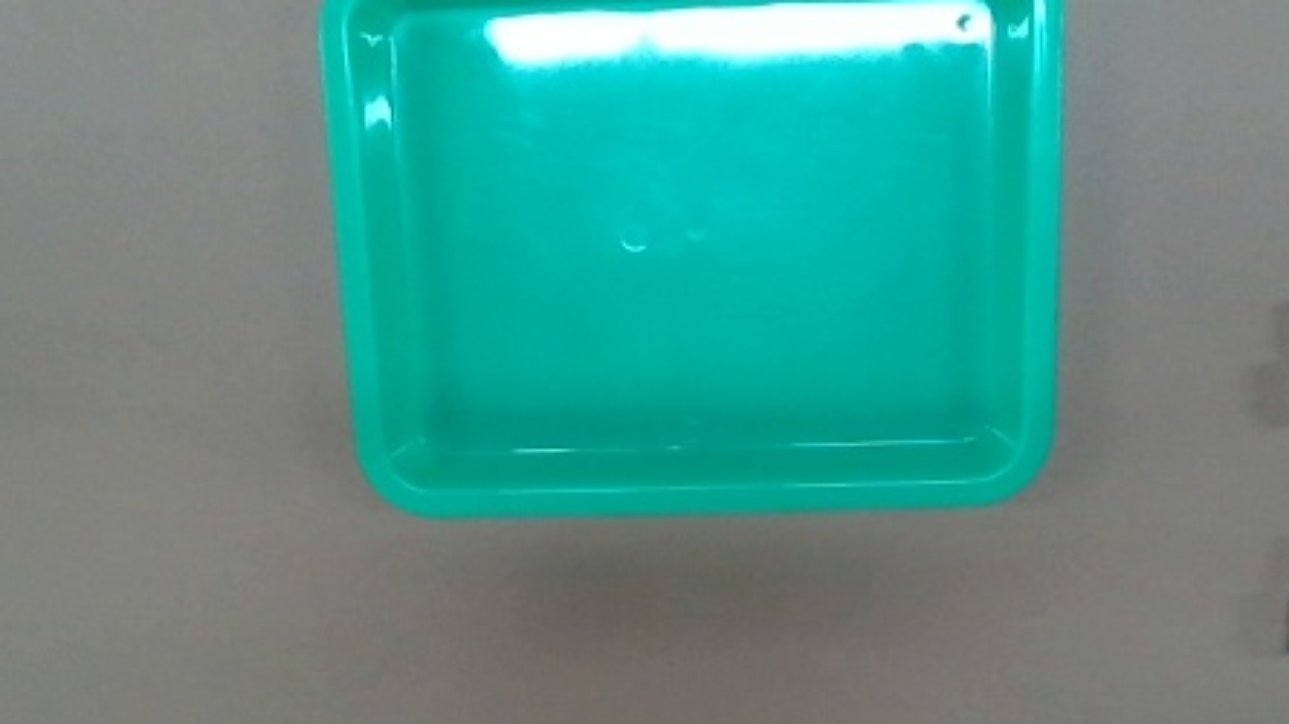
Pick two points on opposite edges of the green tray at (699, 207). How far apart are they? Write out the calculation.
True span ≈ 32.7 cm
Edges: (339, 234), (1054, 212)
Apparent span = √((1054 − 339)² + (234 − 212)²) = 715 px
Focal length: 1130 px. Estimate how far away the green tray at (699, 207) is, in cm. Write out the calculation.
Distance from the camera = focal length × true span ÷ apparent span = 1130 × 32.7 ÷ 715 = 51.7 cm
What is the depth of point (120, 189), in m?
0.55
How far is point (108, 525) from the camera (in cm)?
58.1
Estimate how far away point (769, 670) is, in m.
0.58
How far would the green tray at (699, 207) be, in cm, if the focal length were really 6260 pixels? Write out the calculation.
Distance from the camera = focal length × true span ÷ apparent span = 6260 × 32.7 ÷ 715 = 286.3 cm
